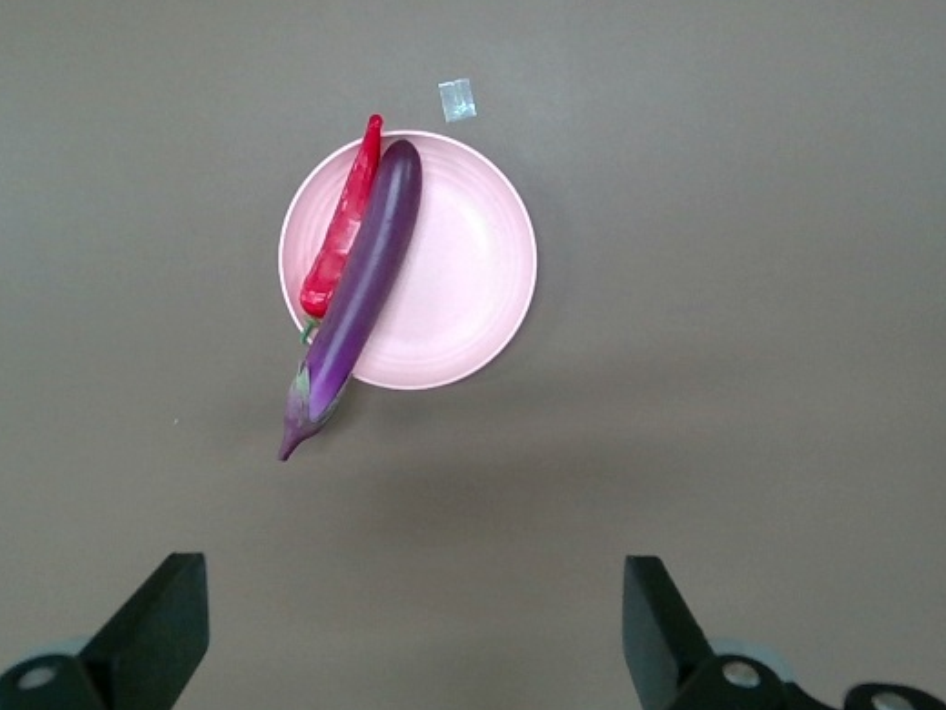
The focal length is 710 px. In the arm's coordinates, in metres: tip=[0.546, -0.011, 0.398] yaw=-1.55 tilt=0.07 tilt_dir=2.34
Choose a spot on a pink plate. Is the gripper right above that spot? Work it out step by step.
Pink plate: pixel (459, 304)
Where the gripper would land: (474, 316)
Error right in the picture ~ -0.012 m
Error up in the picture ~ 0.009 m
Picture right, in the arm's axes = (cos(yaw), sin(yaw)) = (cos(-1.55), sin(-1.55)) = (0.021, -1.000)
Picture up, in the arm's axes = (-sin(yaw), cos(yaw)) = (1.000, 0.021)
Move = error right * picture right + error up * picture up = -0.012 * (0.021, -1.000) + 0.009 * (1.000, 0.021) = (0.009, 0.012) m
New position = tip + move = (0.546, -0.011) + (0.009, 0.012) = (0.555, 0.001) m
Length of the move = sqrt(0.009**2 + 0.012**2) = 0.015 m
Lined up (within 0.02 m)? 0.015 < 0.02, so yes
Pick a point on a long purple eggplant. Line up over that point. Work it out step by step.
Long purple eggplant: pixel (390, 219)
Where the gripper would land: (474, 316)
Error right in the picture ~ -0.058 m
Error up in the picture ~ 0.077 m
Picture right, in the arm's axes = (cos(yaw), sin(yaw)) = (cos(-1.55), sin(-1.55)) = (0.021, -1.000)
Picture up, in the arm's axes = (-sin(yaw), cos(yaw)) = (1.000, 0.021)
Move = error right * picture right + error up * picture up = -0.058 * (0.021, -1.000) + 0.077 * (1.000, 0.021) = (0.076, 0.060) m
New position = tip + move = (0.546, -0.011) + (0.076, 0.060) = (0.622, 0.049) m
Length of the move = sqrt(0.076**2 + 0.060**2) = 0.097 m
Lined up to begin with (within 0.02 m)? 0.097 >= 0.02, so no
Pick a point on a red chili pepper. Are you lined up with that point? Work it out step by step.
Red chili pepper: pixel (324, 273)
Where the gripper would land: (474, 316)
Error right in the picture ~ -0.112 m
Error up in the picture ~ 0.036 m
Picture right, in the arm's axes = (cos(yaw), sin(yaw)) = (cos(-1.55), sin(-1.55)) = (0.021, -1.000)
Picture up, in the arm's axes = (-sin(yaw), cos(yaw)) = (1.000, 0.021)
Move = error right * picture right + error up * picture up = -0.112 * (0.021, -1.000) + 0.036 * (1.000, 0.021) = (0.034, 0.113) m
New position = tip + move = (0.546, -0.011) + (0.034, 0.113) = (0.580, 0.102) m
Length of the move = sqrt(0.034**2 + 0.113**2) = 0.118 m
Lined up (within 0.02 m)? 0.118 >= 0.02, so no
